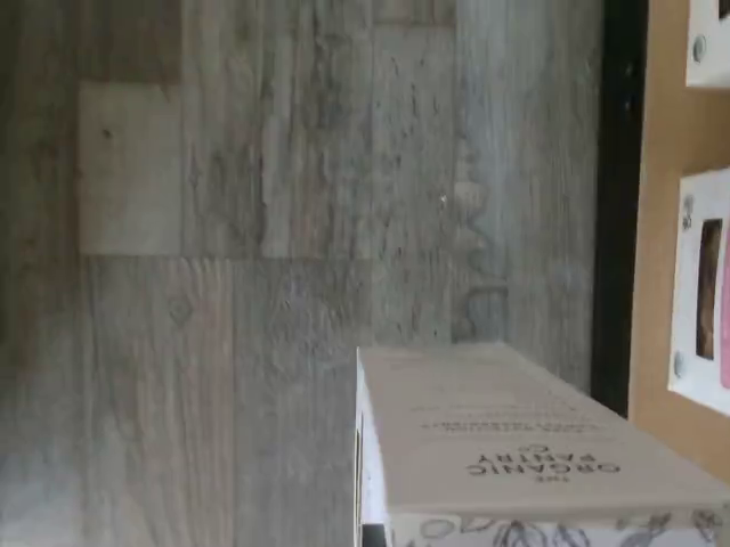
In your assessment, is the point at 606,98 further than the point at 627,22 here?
Yes

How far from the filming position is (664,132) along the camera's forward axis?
1.269ft

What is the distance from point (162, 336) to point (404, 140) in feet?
0.659

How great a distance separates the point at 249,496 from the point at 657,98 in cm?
34.7

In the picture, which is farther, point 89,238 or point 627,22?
point 89,238

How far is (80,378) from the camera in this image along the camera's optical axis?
441mm

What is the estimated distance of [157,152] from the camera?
437mm

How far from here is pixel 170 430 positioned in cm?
44.7

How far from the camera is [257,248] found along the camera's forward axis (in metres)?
0.444

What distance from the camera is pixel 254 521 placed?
0.454m

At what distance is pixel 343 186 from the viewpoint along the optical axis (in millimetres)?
446

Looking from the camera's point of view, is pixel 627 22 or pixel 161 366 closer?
pixel 627 22

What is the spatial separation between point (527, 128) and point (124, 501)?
0.357 meters

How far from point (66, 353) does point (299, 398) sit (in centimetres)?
15.0

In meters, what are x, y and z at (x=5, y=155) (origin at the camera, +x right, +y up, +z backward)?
(-0.230, 0.081, -0.432)

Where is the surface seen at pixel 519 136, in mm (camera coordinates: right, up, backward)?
(95, 98, -452)

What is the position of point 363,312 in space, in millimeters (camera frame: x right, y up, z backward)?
(-8, -18, -451)

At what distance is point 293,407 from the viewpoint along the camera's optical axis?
0.451 meters

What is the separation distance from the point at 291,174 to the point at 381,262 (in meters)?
0.081

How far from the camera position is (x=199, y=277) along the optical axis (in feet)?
1.452

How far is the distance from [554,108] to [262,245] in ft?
0.691
